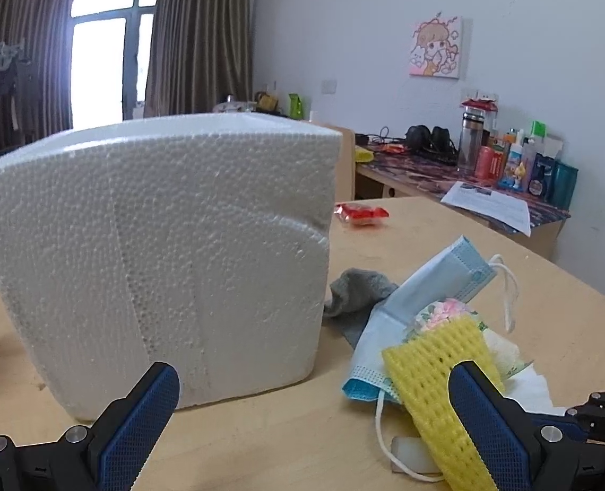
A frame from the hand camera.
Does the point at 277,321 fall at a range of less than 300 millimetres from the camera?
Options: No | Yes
Yes
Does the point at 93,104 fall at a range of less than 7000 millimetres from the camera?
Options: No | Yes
Yes
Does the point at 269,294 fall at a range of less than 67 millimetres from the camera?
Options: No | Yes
No
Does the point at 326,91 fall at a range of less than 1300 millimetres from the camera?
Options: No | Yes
No
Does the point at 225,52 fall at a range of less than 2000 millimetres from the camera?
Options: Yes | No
No
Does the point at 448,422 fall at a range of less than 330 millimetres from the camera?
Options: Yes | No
Yes
